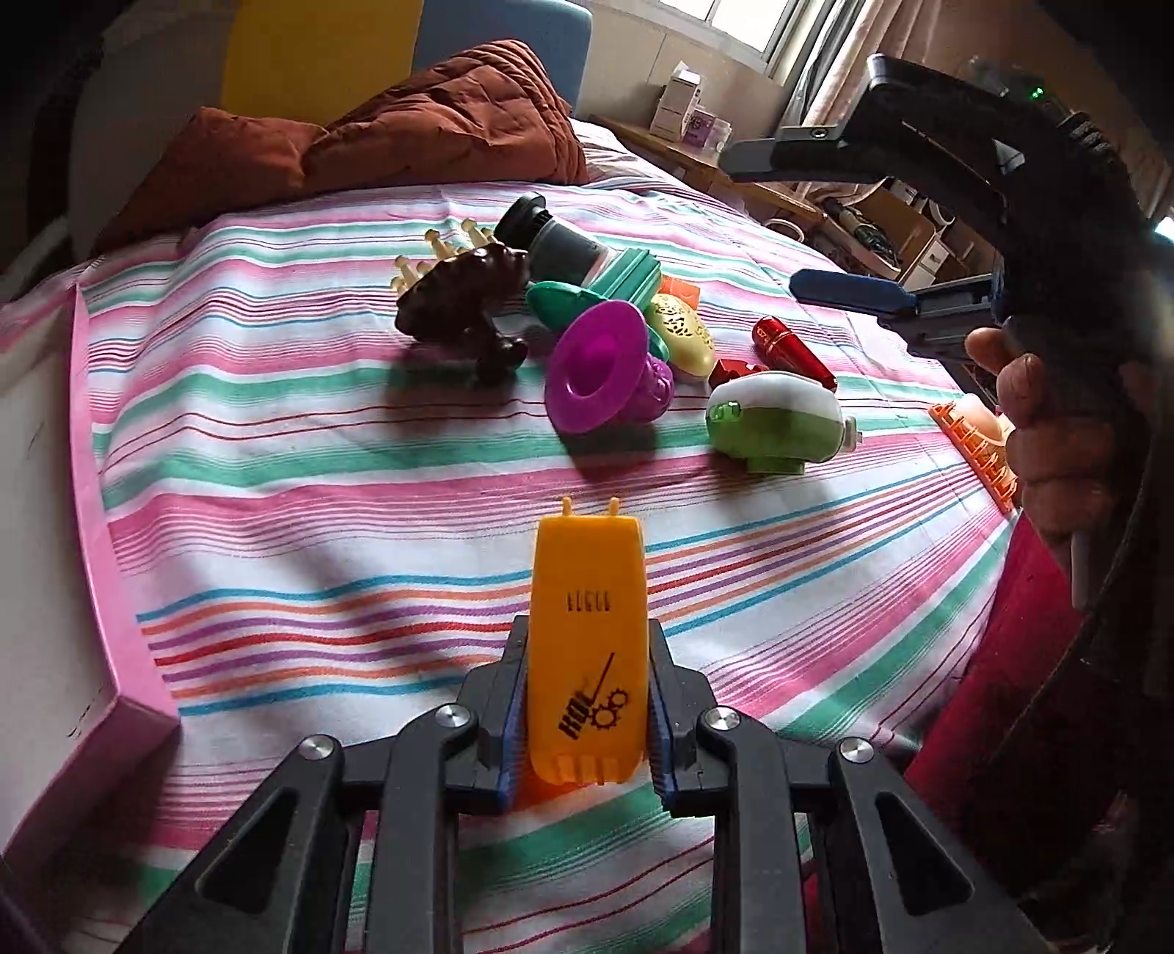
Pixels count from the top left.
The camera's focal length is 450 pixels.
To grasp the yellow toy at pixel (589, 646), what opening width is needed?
about 2.5 centimetres
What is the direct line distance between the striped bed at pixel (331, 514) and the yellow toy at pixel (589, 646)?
about 9.3 centimetres
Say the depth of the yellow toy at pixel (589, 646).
about 9.1 centimetres
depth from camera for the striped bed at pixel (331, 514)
about 12.7 centimetres
